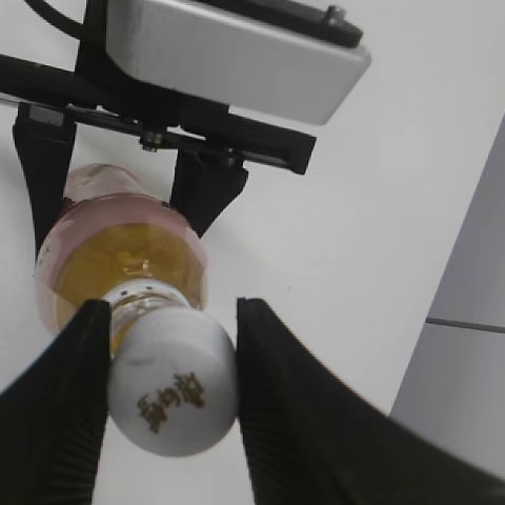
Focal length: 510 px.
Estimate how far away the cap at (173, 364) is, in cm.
11.0
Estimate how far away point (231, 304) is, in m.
0.428
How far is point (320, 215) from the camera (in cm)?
49.2
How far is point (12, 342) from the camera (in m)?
0.334
